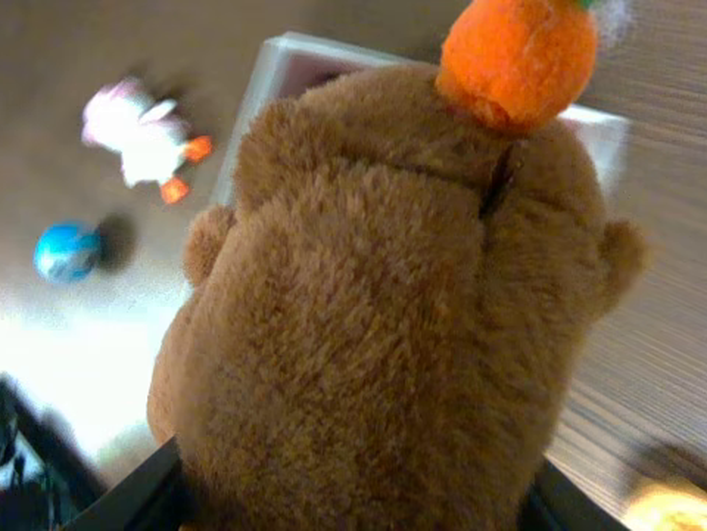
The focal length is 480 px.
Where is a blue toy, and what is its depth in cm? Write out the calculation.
Position in the image: (68, 244)
Edges: (47, 278), (86, 226)
Apparent span = sqrt((86 - 47)**2 + (278 - 226)**2) = 65 px
Real span ~ 6.3 cm
Depth = focal length * real span / apparent span = 480 * 6.3 / 65 = 46.5 cm
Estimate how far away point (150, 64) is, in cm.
48.9
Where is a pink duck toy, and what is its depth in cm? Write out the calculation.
Position in the image: (134, 126)
Edges: (100, 92), (177, 169)
Apparent span = sqrt((177 - 100)**2 + (169 - 92)**2) = 109 px
Real span ~ 10.2 cm
Depth = focal length * real span / apparent span = 480 * 10.2 / 109 = 44.9 cm
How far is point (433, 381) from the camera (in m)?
0.063
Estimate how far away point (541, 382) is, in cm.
6.6
